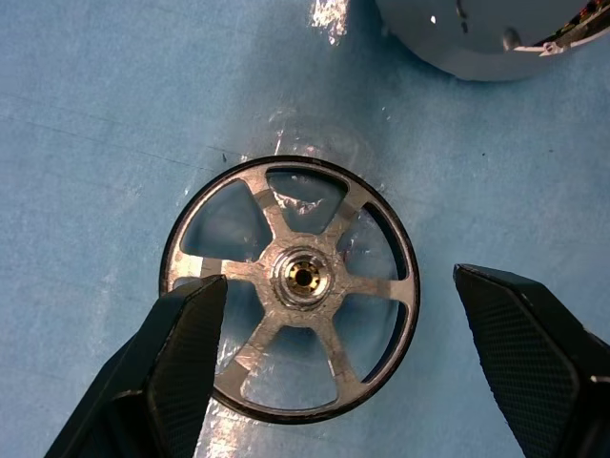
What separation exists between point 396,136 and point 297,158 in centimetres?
4.6

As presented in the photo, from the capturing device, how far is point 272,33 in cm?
13.9

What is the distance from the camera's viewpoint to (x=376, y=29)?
142 millimetres

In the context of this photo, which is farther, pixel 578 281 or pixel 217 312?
pixel 578 281

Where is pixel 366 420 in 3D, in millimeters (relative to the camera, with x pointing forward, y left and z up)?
(154, -25, -77)

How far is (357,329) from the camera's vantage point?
149 mm

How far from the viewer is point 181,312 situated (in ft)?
0.25

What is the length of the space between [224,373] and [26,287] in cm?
8.0

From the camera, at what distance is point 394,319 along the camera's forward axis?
0.497 feet

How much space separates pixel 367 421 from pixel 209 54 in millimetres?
156

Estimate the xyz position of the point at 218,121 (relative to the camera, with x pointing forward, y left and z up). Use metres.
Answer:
(0.138, 0.032, 0.041)

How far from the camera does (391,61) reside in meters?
0.14

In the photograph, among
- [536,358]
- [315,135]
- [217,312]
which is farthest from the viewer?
[315,135]

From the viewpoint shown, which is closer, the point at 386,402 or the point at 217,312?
the point at 217,312

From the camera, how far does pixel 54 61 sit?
0.432 feet

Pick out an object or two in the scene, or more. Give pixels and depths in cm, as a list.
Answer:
- spoked rotor (291,287): 11.9 cm

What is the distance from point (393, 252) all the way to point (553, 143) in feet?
0.28

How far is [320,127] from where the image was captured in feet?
0.47
